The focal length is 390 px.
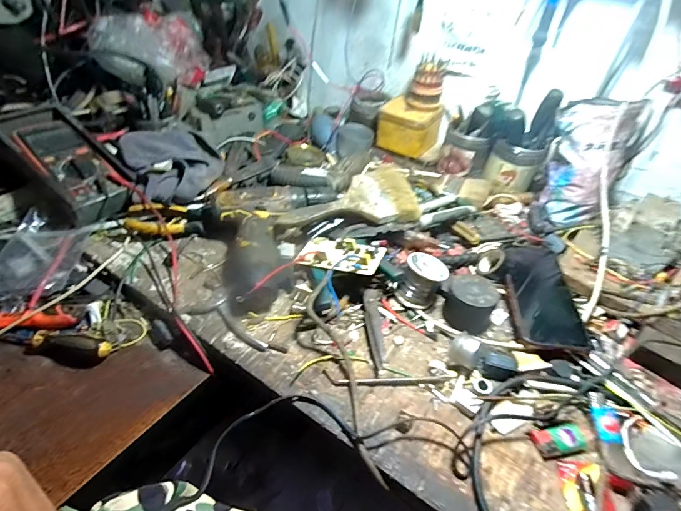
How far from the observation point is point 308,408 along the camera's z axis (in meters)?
0.404

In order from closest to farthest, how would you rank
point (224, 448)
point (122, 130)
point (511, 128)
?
1. point (511, 128)
2. point (122, 130)
3. point (224, 448)

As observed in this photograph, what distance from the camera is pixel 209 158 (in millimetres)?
650

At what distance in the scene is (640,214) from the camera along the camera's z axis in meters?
0.531

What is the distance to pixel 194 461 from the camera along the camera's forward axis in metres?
1.101

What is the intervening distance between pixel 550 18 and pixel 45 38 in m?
0.766

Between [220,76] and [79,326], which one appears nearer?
[79,326]

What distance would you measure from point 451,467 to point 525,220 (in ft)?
1.376

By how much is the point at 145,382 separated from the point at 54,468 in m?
0.106

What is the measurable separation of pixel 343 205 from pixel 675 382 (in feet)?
1.471

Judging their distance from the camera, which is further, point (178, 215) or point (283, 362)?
point (178, 215)

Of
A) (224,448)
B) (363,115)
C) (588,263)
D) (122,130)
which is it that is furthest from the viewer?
(224,448)

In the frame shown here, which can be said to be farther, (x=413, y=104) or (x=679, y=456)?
(x=413, y=104)

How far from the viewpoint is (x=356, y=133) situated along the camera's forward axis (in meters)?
0.738

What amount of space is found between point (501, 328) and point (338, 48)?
640 millimetres

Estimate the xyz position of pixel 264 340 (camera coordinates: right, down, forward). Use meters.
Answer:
(-0.090, 0.100, 0.463)

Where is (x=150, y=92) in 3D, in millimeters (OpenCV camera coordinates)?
(-314, -270, 647)

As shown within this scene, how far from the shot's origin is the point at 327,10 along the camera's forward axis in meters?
0.753

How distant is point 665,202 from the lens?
0.547 metres

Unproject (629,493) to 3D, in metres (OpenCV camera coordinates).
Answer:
(0.266, 0.219, 0.360)

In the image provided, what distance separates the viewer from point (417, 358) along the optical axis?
0.454m

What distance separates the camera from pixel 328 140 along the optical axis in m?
0.747

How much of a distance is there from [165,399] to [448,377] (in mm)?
315
